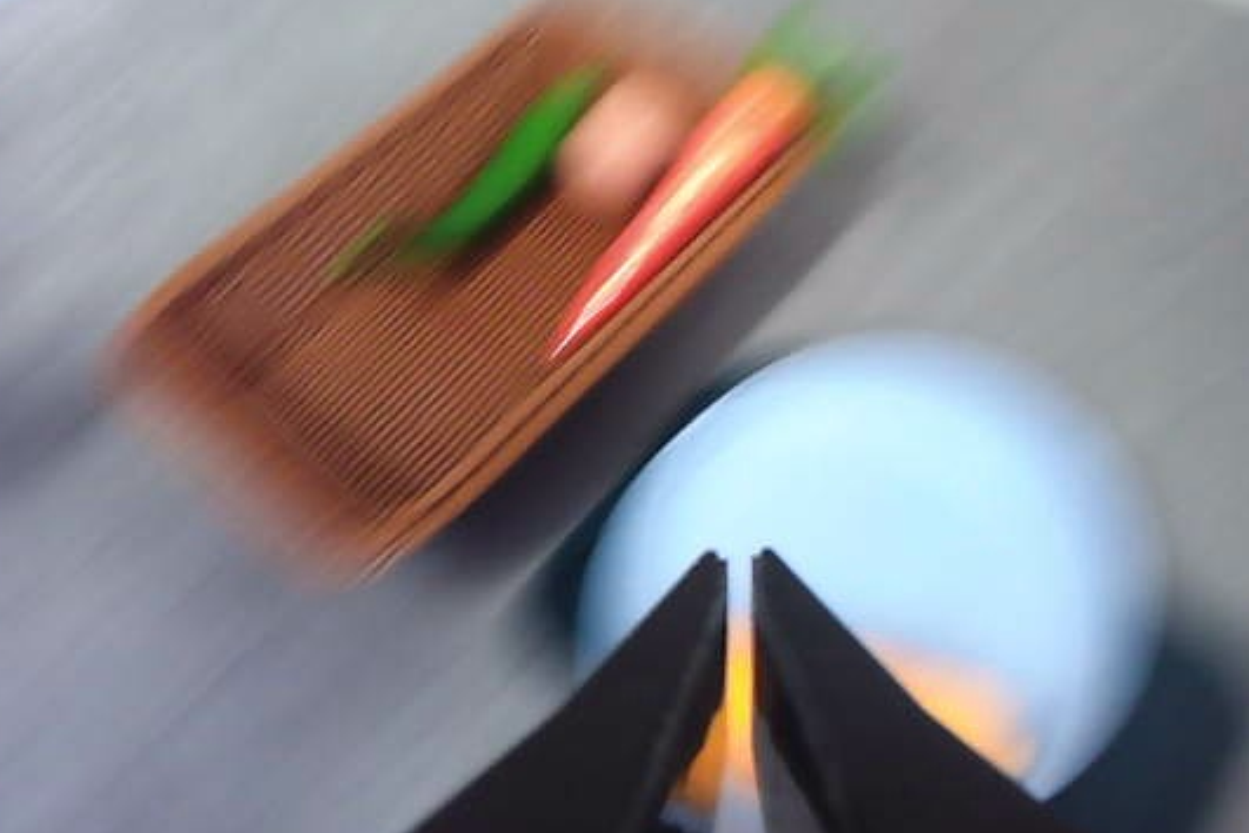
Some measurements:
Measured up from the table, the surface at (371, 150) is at 2.3 inches.
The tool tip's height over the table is 11.9 inches.
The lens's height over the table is 16.5 inches.
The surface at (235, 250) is 2.3 inches above the table.
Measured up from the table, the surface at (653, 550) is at 0.7 inches.
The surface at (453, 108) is 2.0 inches above the table.
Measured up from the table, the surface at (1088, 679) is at 0.7 inches.
